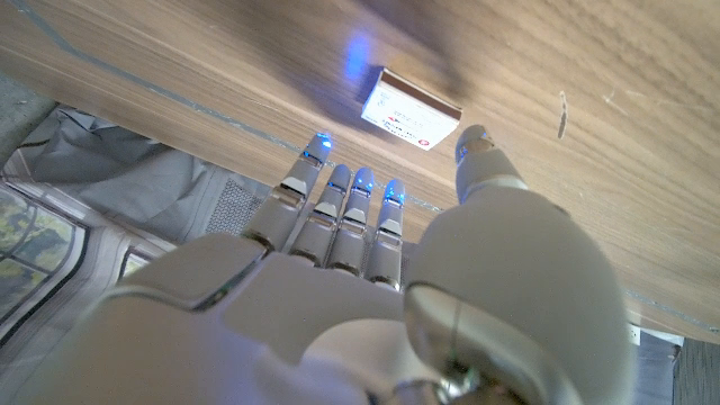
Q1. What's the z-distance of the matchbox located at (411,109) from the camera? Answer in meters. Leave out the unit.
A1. 0.149

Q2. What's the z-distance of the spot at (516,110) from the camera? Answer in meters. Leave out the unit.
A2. 0.143

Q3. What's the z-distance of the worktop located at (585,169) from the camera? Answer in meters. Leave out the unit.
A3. 0.171

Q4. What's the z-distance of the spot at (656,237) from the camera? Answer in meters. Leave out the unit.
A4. 0.227

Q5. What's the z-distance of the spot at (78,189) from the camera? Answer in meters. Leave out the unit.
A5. 0.410

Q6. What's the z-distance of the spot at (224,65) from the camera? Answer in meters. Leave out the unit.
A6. 0.190

